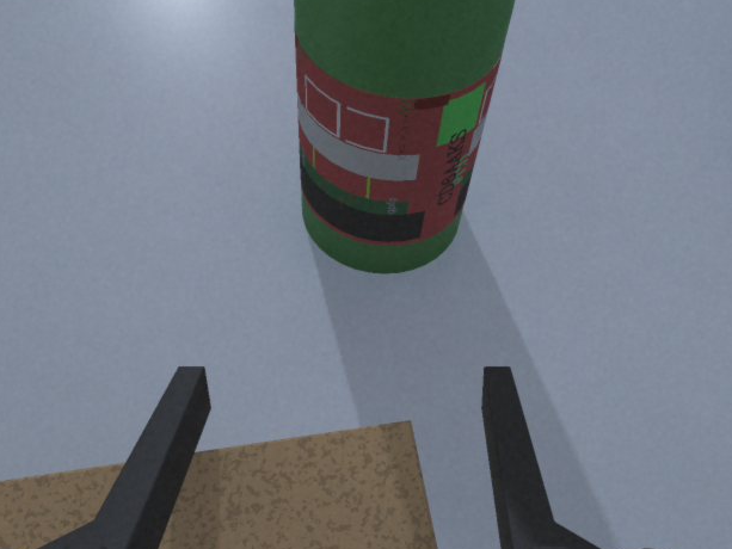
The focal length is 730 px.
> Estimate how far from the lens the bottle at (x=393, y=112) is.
0.170 m.
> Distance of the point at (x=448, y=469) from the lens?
0.193 m.
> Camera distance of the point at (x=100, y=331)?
0.211 m.
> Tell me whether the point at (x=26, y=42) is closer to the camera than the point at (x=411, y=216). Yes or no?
No.
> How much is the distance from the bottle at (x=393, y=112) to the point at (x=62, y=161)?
0.129 m.
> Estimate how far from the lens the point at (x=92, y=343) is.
0.209 m.
